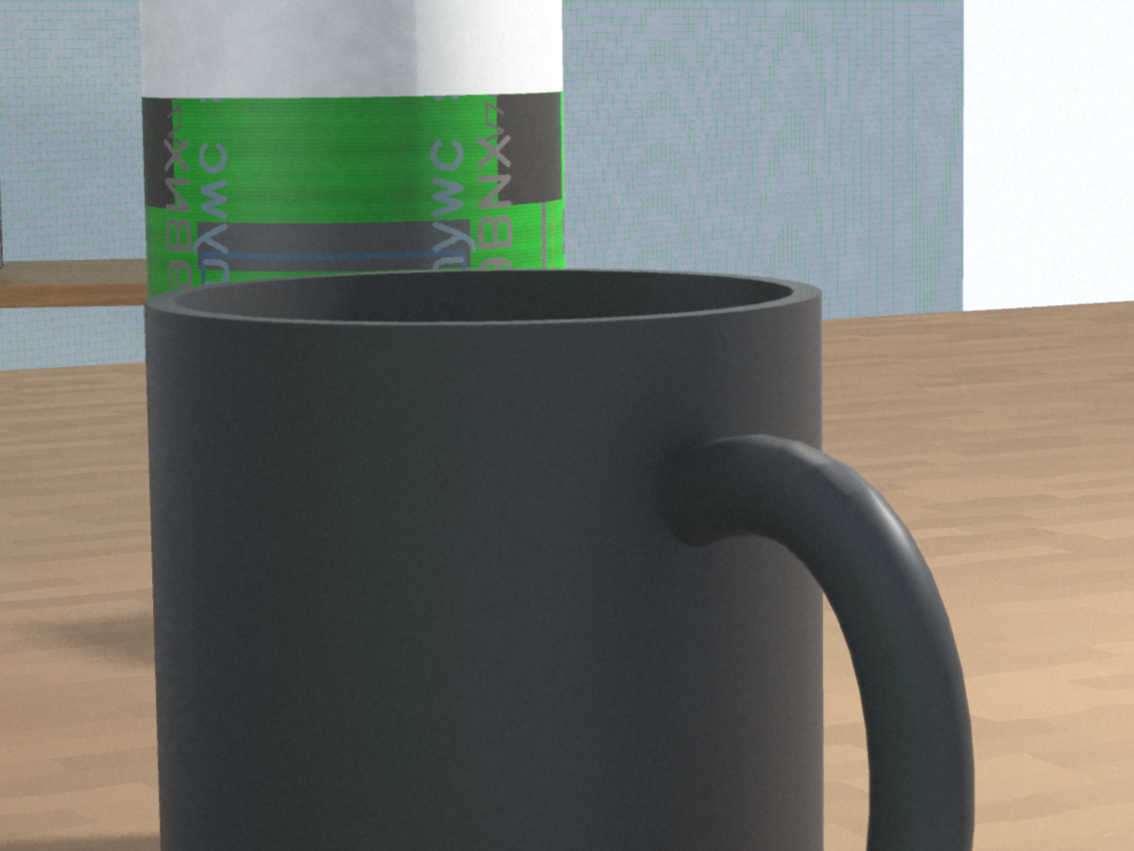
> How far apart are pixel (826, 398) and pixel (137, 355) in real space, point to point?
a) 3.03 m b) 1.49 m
a)
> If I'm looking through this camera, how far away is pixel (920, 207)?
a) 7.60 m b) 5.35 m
b)
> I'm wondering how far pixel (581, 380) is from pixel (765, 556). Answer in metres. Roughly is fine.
0.03 m.
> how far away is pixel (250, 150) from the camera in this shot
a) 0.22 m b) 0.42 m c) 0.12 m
b)
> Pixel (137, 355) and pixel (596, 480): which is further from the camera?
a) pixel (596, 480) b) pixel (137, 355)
b)
